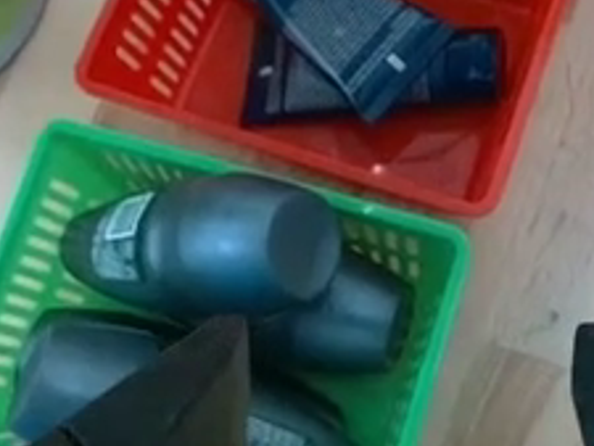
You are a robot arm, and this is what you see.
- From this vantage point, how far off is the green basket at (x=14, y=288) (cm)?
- 29.5 centimetres.
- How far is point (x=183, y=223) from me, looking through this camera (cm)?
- 25.0 centimetres.
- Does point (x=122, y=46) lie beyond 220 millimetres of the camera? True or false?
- True.
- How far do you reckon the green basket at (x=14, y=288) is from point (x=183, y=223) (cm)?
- 8.1 centimetres.
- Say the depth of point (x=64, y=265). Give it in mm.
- 308 millimetres.
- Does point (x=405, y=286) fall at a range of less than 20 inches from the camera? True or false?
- True.
